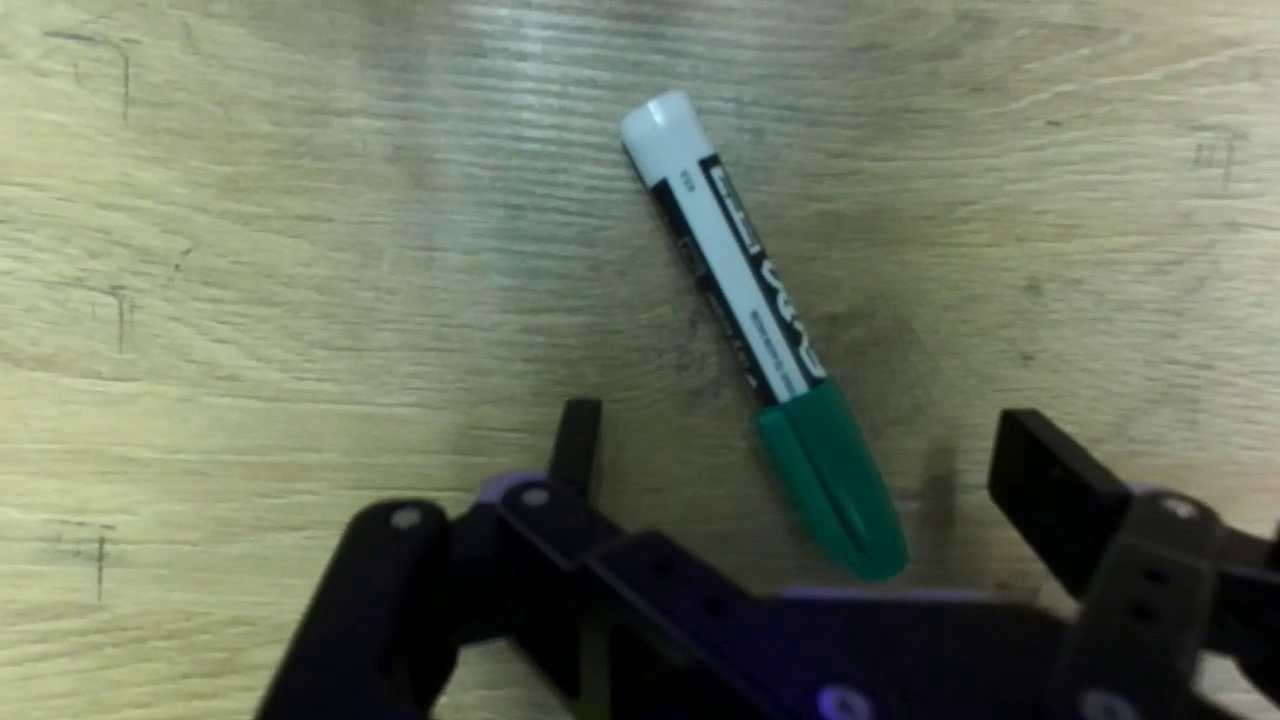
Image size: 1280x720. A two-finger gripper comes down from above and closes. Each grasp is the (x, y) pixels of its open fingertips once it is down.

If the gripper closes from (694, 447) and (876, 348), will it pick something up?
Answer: Yes

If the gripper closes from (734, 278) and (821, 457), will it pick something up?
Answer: No

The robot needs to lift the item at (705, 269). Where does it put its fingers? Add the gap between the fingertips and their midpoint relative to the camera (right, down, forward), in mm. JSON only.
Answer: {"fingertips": [[693, 378], [836, 308]], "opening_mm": 40, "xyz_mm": [30, -5, 184]}

